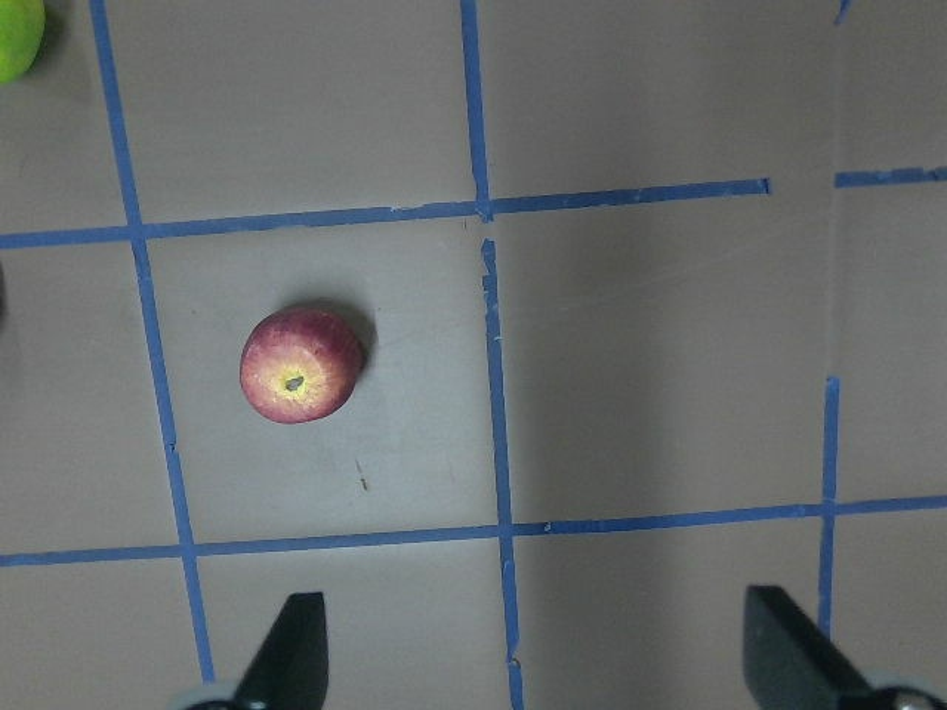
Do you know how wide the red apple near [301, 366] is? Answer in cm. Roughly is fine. 8 cm.
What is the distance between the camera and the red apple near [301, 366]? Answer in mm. 422 mm.
